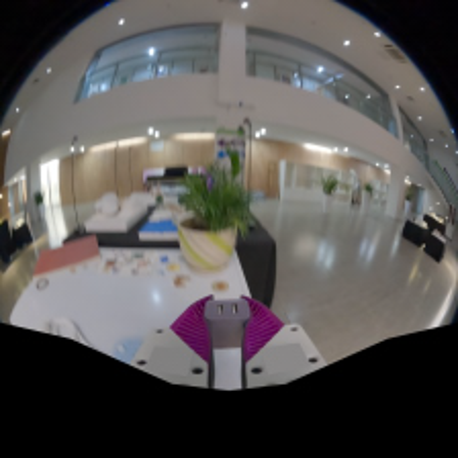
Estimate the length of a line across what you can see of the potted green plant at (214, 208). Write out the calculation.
Real size ≈ 30.3 cm
Edges: (214, 164), (214, 268)
Size in pixels = 268 - 164 = 104 px
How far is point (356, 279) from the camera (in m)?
1.678
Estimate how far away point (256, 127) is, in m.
3.810
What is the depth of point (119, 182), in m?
4.787
